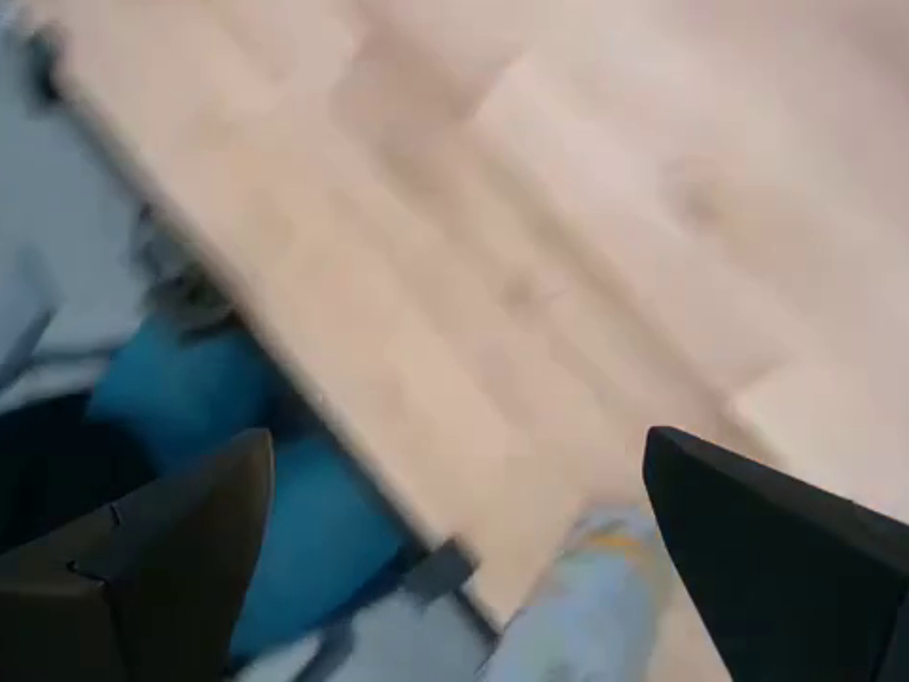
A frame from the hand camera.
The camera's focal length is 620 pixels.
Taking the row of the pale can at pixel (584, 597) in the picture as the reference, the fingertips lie above it.
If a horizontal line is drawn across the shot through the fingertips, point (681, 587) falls below it.
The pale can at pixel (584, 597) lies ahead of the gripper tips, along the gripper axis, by 10.2 centimetres.
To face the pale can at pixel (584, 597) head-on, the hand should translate 6.2 centimetres to the right and 12.9 centimetres down.
